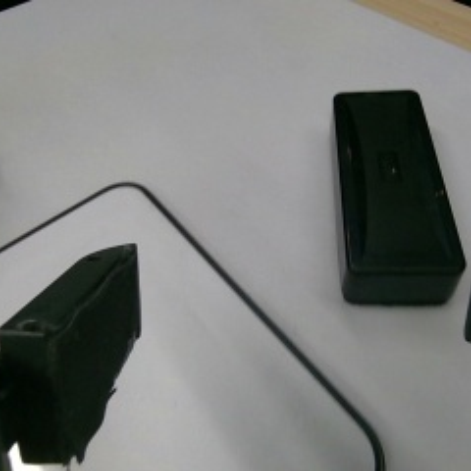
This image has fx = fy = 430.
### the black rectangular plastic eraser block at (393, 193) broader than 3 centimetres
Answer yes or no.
yes

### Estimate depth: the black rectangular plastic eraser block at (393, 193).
~19.8 centimetres

